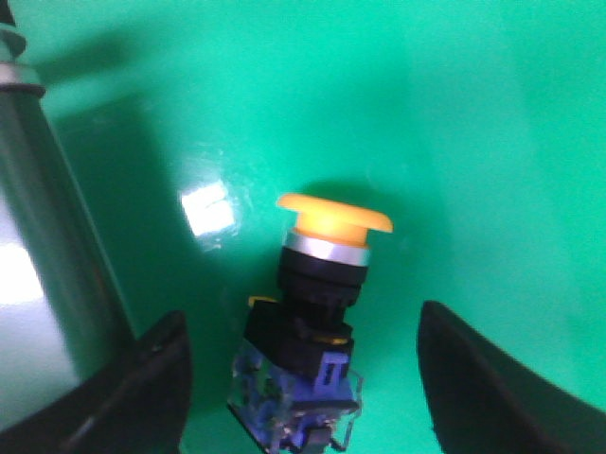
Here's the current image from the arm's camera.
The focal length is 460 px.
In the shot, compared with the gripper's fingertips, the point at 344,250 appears higher.
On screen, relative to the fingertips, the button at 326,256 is higher.
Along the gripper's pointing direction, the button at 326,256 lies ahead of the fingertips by 22 millimetres.
